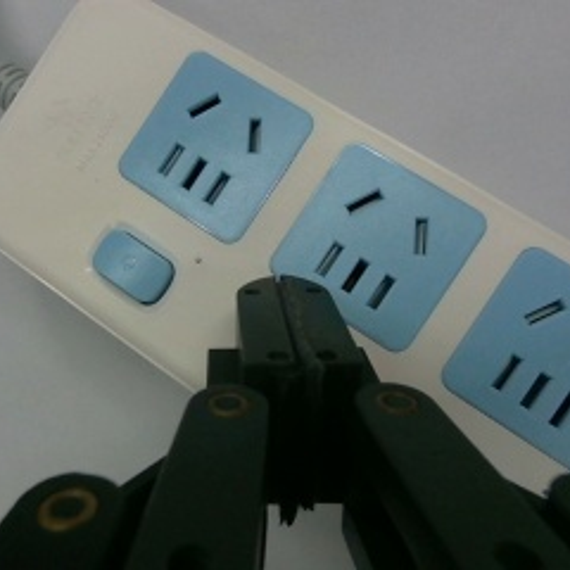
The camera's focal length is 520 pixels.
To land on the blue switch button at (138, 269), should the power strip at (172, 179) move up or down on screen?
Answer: Down
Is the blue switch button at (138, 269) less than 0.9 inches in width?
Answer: Yes
